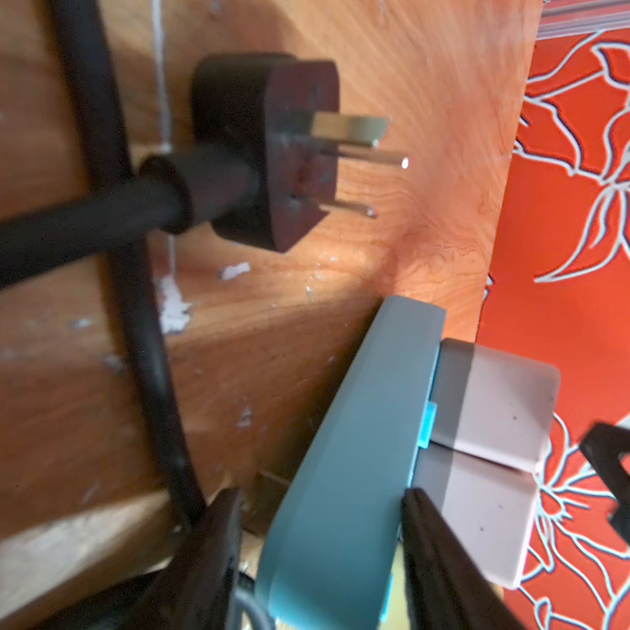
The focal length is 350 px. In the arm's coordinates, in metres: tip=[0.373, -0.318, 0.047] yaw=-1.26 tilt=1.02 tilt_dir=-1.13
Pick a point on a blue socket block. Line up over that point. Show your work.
Blue socket block: at (340, 490)
Going straight down, the gripper lands at: (315, 505)
Error right in the image ≈ 0.004 m
Error up in the image ≈ 0.005 m
Image right, in the arm's axes = (cos(yaw), sin(yaw)) = (cos(-1.26), sin(-1.26)) = (0.306, -0.952)
Image up, in the arm's axes = (-sin(yaw), cos(yaw)) = (0.952, 0.306)
Move = error right * image right + error up * image up = 0.004 * (0.306, -0.952) + 0.005 * (0.952, 0.306) = (0.006, -0.002) m
Target = tip + move = (0.373, -0.318) + (0.006, -0.002) = (0.379, -0.320) m
Distance to move = sqrt(0.006^2 + (-0.002)^2) = 0.006 m
Lined up to begin with (within 0.02 m)? 0.006 < 0.02, so yes
